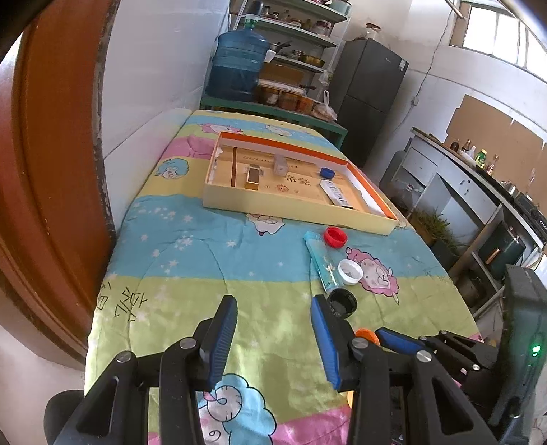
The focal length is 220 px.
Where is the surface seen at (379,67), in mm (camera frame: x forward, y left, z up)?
(1586, -1025, 1565)

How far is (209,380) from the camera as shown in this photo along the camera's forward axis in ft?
0.196

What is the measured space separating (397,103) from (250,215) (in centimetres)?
258.4

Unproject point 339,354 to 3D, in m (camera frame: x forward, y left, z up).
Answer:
(0.069, -0.025, -0.048)

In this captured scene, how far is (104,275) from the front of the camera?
0.558ft

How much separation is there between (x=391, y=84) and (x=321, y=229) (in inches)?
92.22

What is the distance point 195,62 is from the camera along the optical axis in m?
0.487

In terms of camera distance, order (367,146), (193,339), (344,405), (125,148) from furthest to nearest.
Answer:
1. (367,146)
2. (125,148)
3. (344,405)
4. (193,339)

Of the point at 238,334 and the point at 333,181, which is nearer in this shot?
the point at 238,334

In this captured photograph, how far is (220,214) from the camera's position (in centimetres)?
25.4

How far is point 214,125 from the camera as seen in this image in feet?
1.834

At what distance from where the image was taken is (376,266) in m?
0.263

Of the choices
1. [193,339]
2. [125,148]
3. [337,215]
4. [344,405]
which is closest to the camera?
[193,339]

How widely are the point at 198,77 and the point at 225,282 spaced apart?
75.5 centimetres

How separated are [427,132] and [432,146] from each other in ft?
2.590

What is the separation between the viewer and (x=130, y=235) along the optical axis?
0.641 feet

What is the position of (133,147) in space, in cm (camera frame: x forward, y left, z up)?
(22.1, 17.2, 9.7)

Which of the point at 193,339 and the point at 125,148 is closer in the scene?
the point at 193,339

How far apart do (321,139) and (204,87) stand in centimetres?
66.2

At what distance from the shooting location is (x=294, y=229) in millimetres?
270

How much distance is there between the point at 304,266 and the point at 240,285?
75 mm

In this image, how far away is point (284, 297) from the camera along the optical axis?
0.192 meters

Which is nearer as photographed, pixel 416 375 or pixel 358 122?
pixel 416 375
